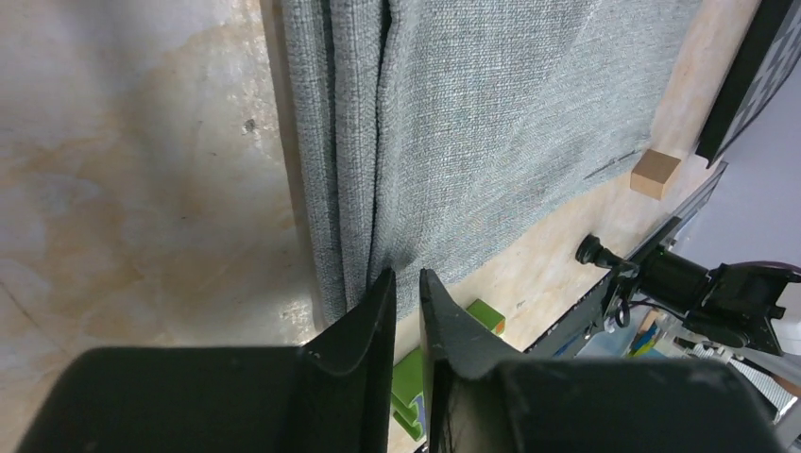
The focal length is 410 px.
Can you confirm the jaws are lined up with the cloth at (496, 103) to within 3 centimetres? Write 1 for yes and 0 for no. 0
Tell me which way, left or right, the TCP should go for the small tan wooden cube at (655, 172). Right
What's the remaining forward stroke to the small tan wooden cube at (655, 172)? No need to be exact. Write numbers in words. Fifteen centimetres
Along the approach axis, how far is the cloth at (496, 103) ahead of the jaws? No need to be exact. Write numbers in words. Four centimetres
